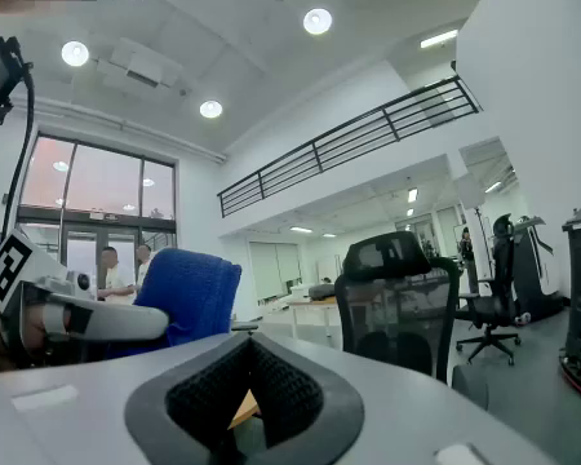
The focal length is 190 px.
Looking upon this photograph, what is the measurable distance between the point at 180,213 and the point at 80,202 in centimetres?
230.0

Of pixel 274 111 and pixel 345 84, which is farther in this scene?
pixel 274 111

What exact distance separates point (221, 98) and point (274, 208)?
307.6 cm

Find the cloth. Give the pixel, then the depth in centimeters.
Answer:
(185, 295), 13.8 centimeters

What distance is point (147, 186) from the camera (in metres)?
3.98

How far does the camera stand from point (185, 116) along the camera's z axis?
166.42 inches

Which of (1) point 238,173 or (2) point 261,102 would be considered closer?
(2) point 261,102

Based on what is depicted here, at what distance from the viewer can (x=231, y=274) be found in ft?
0.55

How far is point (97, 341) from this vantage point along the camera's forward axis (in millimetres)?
85

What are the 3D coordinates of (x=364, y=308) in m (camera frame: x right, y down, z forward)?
(0.317, 0.310, 0.782)

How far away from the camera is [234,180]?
5224mm

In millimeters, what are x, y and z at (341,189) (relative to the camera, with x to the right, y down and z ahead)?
(932, -777, 3523)

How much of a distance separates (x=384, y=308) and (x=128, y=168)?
215.04 inches

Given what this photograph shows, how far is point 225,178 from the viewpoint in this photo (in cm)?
544.0

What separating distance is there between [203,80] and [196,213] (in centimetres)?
326.9

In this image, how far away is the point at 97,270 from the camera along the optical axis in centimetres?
263.2

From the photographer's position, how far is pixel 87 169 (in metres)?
2.74

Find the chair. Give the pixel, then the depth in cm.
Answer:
(395,302), 71.8 cm

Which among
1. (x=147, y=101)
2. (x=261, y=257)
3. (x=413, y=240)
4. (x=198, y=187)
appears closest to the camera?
(x=413, y=240)
